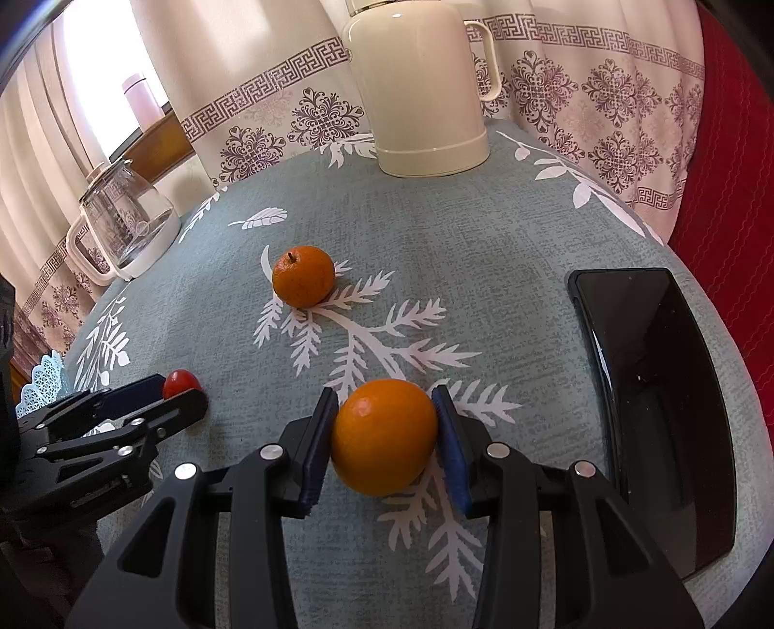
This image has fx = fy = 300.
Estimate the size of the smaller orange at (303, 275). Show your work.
Real size ≈ 3.8 cm
Edges: (303, 246), (303, 307)
Size in the image = 307 − 246 = 61 px
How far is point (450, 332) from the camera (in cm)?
14.4
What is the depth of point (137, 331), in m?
0.243
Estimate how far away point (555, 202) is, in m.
0.182
